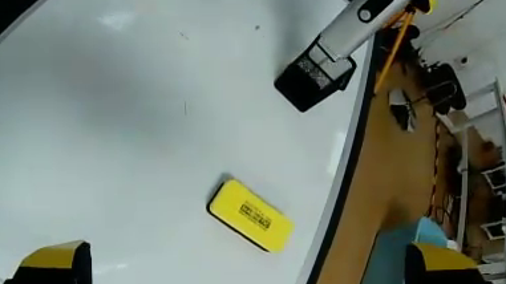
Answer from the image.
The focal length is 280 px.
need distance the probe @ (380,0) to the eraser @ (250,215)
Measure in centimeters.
Just about 30.0 cm.

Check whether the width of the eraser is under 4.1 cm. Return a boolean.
false

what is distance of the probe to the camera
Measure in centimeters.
26.6 cm from the camera.

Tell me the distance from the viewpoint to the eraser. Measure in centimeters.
It's roughly 33.8 cm from the lens.

